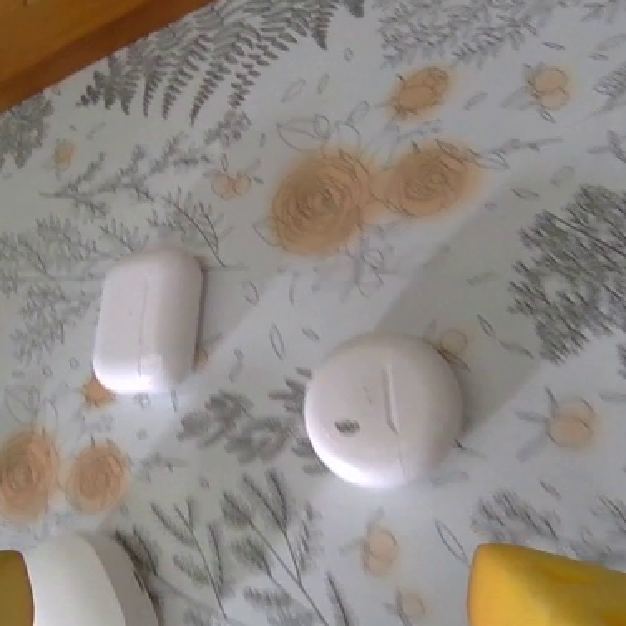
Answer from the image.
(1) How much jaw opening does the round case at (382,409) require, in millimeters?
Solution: 49 mm
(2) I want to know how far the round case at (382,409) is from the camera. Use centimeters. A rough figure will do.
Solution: 20 cm
